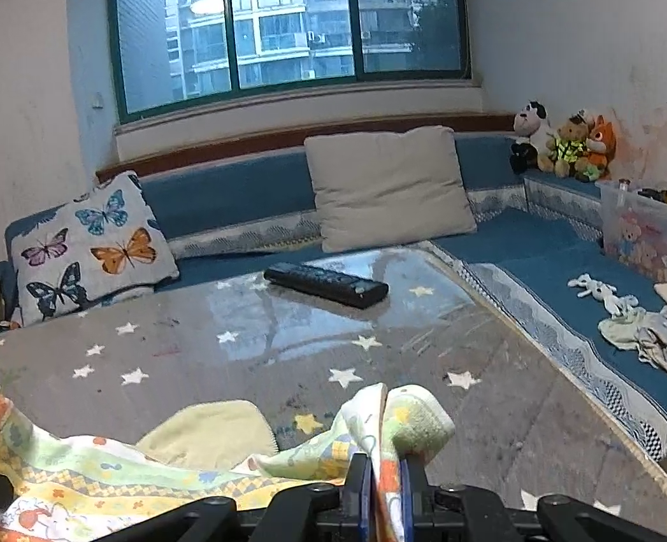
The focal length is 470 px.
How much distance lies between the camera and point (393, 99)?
251.6 centimetres

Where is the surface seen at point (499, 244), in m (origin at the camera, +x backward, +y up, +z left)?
(-1.573, 0.102, -0.569)

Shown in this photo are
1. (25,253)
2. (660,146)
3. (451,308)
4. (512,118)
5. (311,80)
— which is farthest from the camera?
(311,80)

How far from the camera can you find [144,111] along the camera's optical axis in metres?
2.458

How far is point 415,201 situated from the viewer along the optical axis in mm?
1759

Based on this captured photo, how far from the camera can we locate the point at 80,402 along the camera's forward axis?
36.3cm

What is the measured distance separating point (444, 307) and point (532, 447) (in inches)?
8.20

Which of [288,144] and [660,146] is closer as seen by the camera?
[660,146]

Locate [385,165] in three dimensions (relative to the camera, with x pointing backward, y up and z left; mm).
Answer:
(-1774, 405, -189)

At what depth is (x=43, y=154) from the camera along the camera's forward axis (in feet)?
5.898

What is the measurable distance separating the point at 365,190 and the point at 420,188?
0.209 m

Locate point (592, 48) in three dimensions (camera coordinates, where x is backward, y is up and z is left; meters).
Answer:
(-1.525, 0.932, -0.975)

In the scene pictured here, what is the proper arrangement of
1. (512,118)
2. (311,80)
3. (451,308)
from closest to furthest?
(451,308)
(512,118)
(311,80)

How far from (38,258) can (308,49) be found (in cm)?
181.3

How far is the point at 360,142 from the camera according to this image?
1786mm

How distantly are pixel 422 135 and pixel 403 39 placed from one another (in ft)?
3.709

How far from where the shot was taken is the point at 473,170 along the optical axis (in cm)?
190.6

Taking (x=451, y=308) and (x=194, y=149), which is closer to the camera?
(x=451, y=308)

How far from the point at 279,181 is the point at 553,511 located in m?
1.833

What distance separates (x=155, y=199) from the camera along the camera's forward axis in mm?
1782

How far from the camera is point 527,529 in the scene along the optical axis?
0.074 metres

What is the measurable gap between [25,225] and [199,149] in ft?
2.744

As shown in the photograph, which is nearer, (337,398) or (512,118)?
(337,398)
